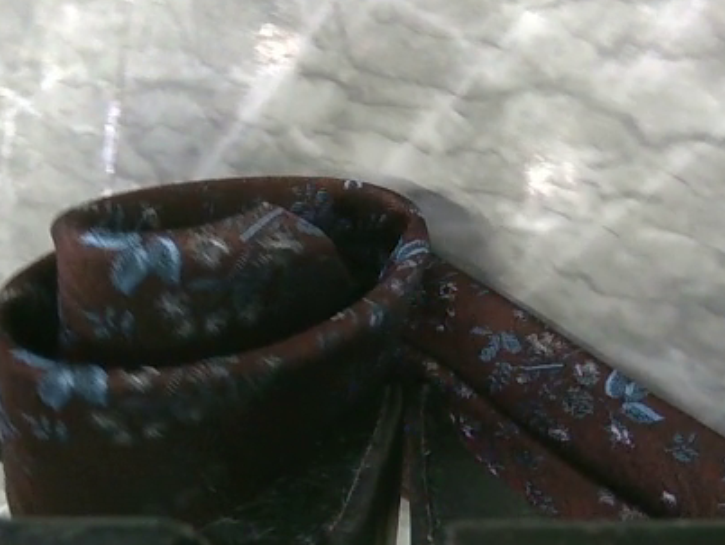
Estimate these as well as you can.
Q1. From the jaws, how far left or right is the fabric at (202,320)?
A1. 1.2 in to the left

